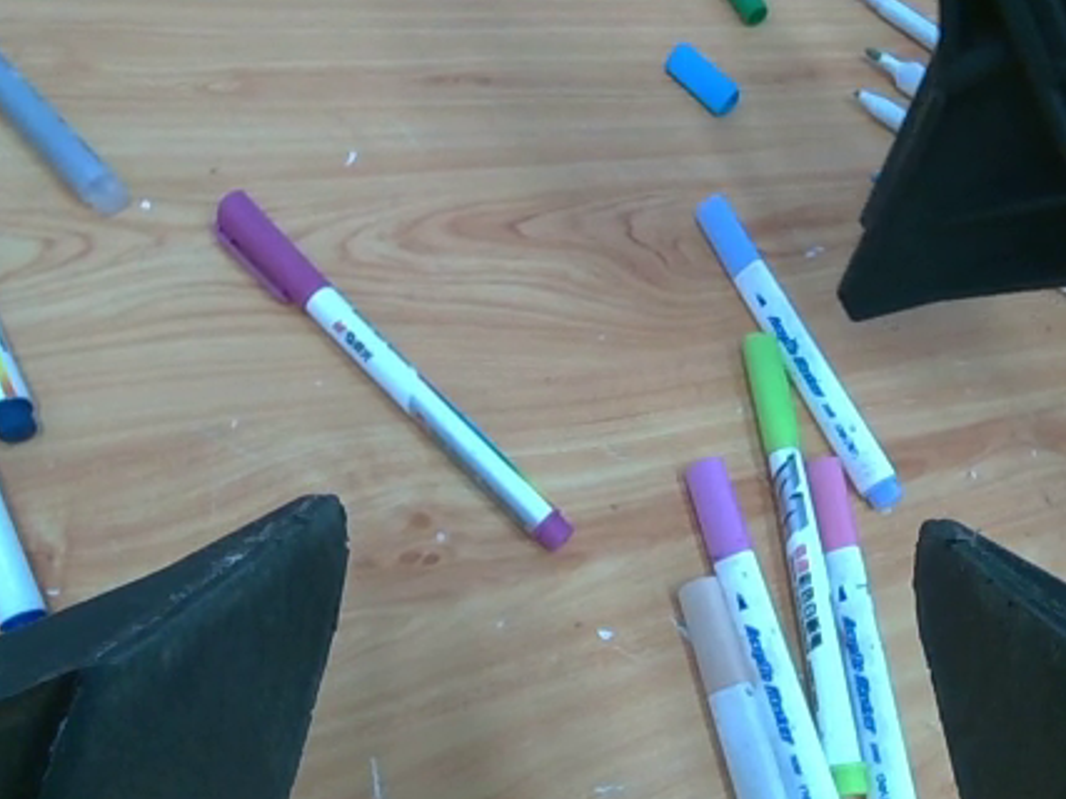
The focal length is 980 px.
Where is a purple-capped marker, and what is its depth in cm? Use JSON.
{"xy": [388, 365], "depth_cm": 27.3}
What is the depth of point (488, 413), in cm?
28.6
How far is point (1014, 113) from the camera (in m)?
0.231
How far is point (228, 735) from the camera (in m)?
0.108
